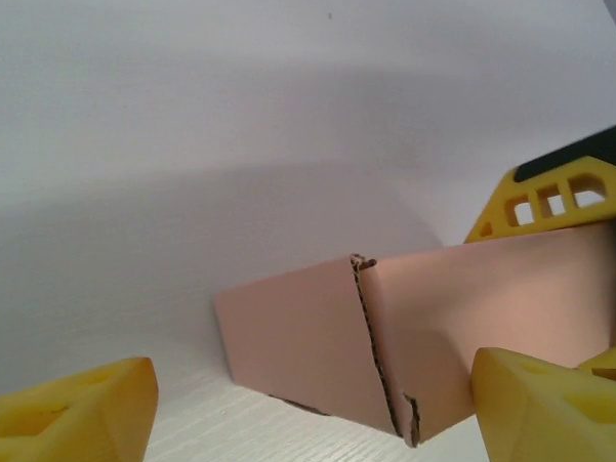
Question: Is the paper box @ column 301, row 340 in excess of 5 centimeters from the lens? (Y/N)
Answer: Y

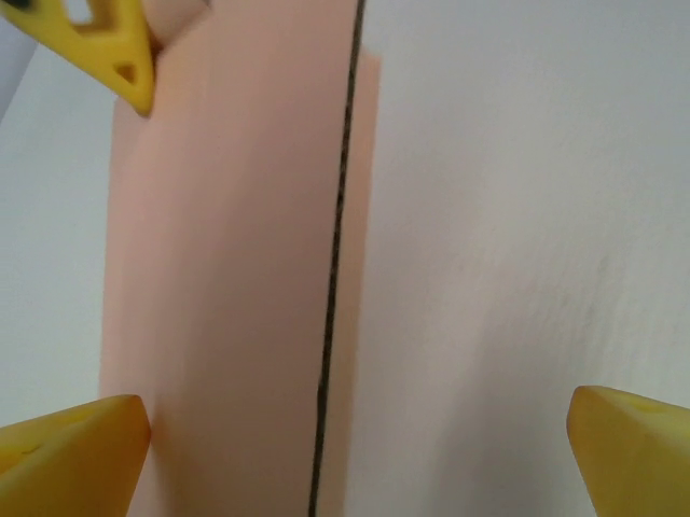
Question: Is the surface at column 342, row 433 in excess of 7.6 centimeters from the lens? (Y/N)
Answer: Y

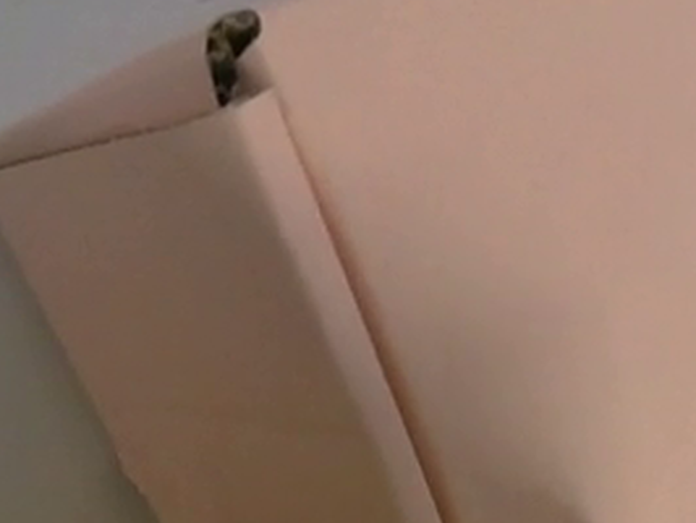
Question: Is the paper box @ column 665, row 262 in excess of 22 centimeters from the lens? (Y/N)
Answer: N

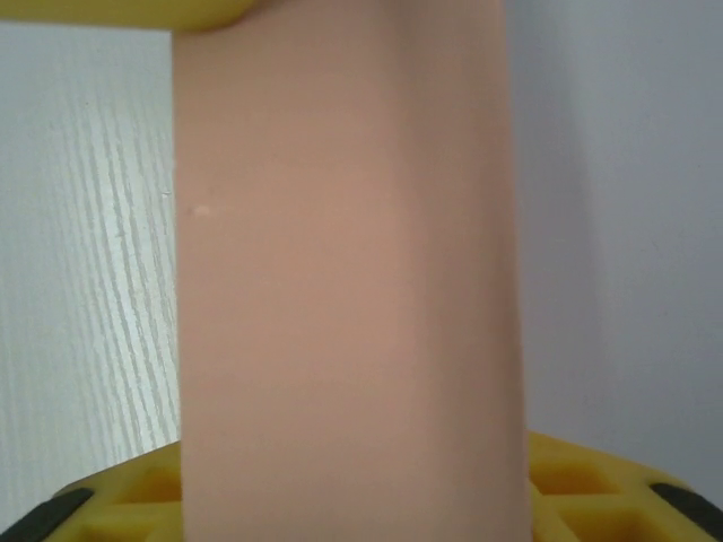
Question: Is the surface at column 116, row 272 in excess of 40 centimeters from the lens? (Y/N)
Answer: N

